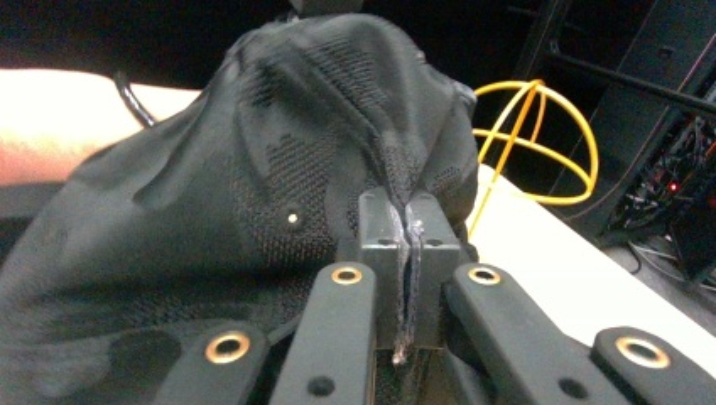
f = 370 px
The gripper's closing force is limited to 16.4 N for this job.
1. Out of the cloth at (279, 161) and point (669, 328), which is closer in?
cloth at (279, 161)
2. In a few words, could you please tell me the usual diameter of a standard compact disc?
About 12 cm
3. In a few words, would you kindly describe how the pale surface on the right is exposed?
Very bright, overexposed
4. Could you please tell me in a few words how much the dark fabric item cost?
Can't tell from the photo
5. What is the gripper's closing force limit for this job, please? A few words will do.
16.4 N
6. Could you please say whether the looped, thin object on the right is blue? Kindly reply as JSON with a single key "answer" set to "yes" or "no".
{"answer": "no"}
